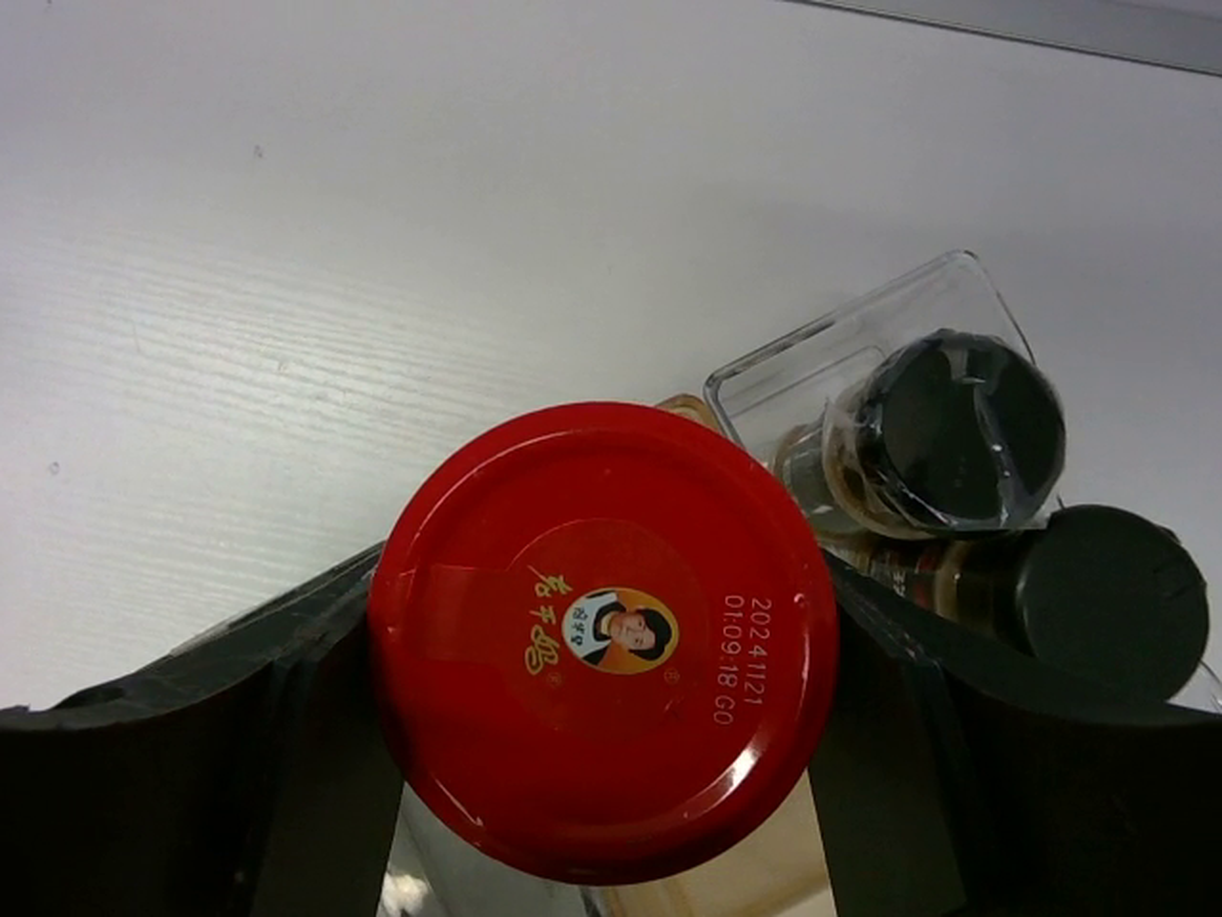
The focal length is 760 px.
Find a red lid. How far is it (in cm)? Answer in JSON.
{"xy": [604, 606], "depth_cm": 10.3}
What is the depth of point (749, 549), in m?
0.104
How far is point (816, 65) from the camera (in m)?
0.265
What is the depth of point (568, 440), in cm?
10.6
